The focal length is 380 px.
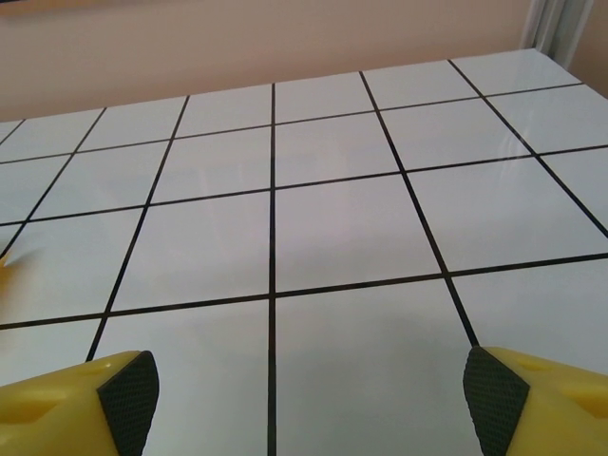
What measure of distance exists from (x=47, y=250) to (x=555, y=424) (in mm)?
309

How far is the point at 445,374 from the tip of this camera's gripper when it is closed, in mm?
109

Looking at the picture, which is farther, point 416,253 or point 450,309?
point 416,253

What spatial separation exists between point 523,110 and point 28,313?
412 millimetres

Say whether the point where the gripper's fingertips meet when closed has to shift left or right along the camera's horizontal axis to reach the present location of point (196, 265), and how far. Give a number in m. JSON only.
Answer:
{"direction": "left", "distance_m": 0.072}

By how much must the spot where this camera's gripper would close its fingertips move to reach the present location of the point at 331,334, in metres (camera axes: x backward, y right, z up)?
(-0.103, 0.012, -0.019)

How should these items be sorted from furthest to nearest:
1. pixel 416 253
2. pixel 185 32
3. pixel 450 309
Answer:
pixel 185 32
pixel 416 253
pixel 450 309

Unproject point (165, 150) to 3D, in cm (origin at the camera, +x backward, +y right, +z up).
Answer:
(-35.1, -12.9, 7.6)

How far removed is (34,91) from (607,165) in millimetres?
576

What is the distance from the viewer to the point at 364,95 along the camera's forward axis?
0.384 m

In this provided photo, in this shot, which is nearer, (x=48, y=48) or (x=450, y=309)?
(x=450, y=309)

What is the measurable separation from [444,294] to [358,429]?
8.6 cm

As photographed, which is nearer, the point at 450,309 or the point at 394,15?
the point at 450,309

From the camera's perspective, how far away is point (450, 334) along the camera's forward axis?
18.8 cm

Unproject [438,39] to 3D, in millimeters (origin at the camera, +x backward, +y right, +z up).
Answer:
(-425, 154, 220)

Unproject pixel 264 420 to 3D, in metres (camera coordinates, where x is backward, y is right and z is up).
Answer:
(-0.169, -0.018, -0.085)

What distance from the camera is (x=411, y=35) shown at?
1.382ft

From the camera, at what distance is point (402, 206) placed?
26.0 centimetres

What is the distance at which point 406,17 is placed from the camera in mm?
408

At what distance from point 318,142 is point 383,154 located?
6.0 cm

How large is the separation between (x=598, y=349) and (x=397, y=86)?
30.0 cm

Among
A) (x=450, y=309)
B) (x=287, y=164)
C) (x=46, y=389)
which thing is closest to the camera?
(x=46, y=389)

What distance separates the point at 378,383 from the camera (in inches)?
6.90

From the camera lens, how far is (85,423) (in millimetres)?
66

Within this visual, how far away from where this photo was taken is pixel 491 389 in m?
0.081

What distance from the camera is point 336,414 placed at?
0.550 ft

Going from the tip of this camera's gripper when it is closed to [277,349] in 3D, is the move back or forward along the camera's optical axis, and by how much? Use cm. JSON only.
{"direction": "forward", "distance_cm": 10.1}
